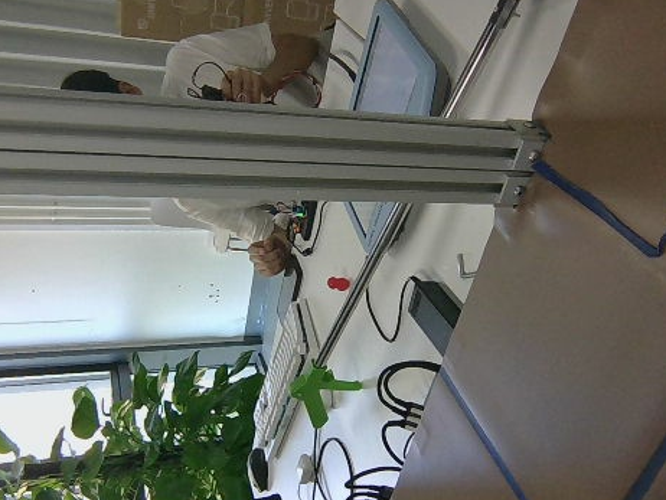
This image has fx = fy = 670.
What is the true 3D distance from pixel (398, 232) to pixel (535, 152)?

Best guess: 16.1 inches.

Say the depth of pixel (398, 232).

I'd estimate 36.5 inches.

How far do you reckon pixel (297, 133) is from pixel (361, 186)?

Best guess: 2.6 inches.

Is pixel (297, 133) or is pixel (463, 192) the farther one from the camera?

It's pixel (463, 192).

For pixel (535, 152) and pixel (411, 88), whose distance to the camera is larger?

Probably pixel (411, 88).

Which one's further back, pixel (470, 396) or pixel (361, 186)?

Farther: pixel (470, 396)

